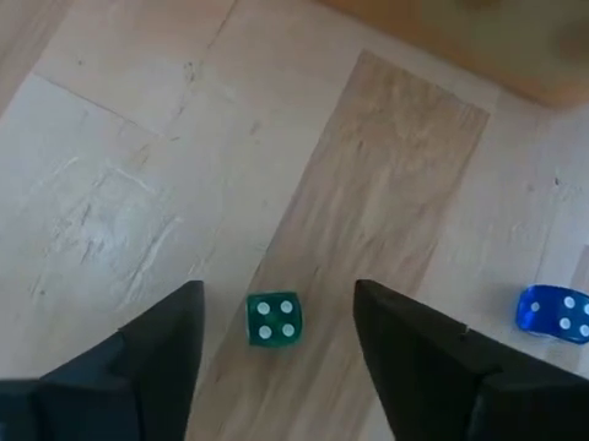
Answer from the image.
How big is the gap between the gripper tips and the tiny blue die at (x=557, y=314)?
About 7.5 centimetres.
Checking: how far is the tiny green die at (x=274, y=320) from my camera right now?
About 10.1 centimetres.
teleop check: sideways distance from claw to the tiny green die at (x=274, y=320)?
Left 0.3 centimetres.
Give the vertical distance between the gripper's pointing direction and the tiny green die at (x=274, y=320) in the hand-mounted camera view.
Down 0.2 centimetres.
